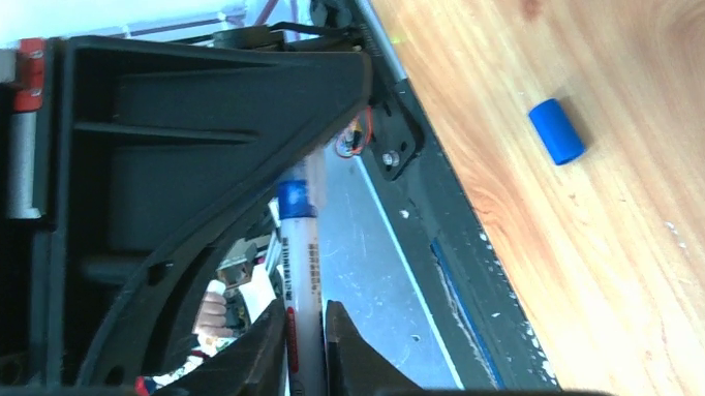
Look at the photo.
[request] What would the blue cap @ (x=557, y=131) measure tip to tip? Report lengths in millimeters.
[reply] 32
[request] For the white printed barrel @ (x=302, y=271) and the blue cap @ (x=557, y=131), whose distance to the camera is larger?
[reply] blue cap
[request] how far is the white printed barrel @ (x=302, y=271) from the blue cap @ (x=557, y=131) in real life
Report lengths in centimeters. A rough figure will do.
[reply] 16
